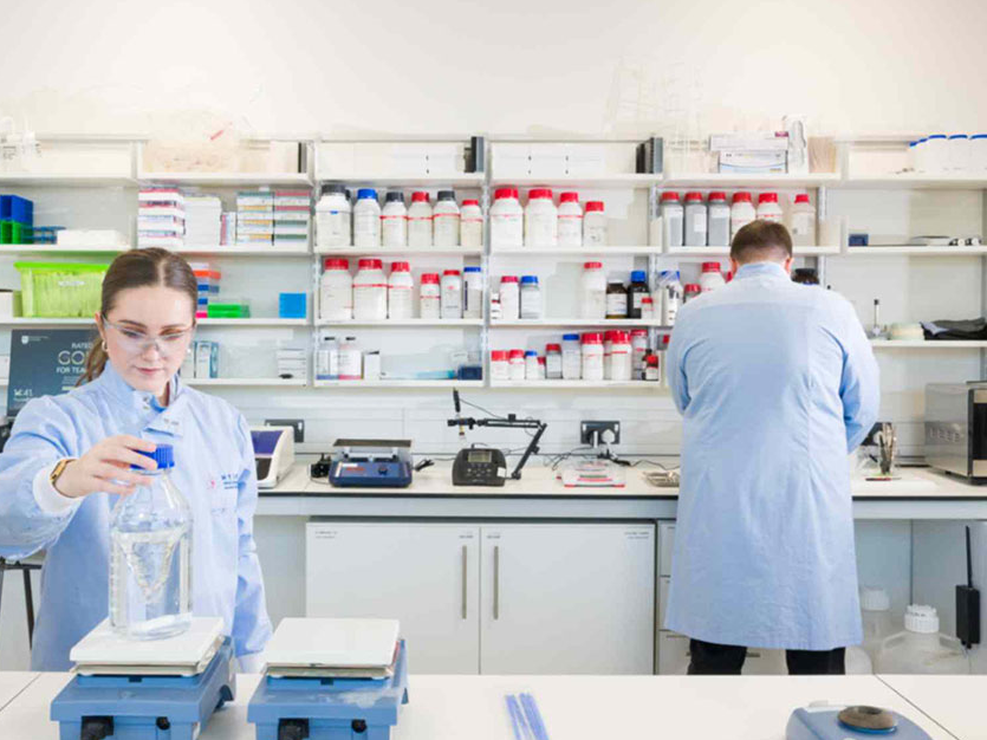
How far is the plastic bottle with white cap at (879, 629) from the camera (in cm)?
343.8
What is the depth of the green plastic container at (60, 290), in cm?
362.3
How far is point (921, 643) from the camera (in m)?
3.242
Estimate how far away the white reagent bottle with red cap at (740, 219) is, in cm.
364.6
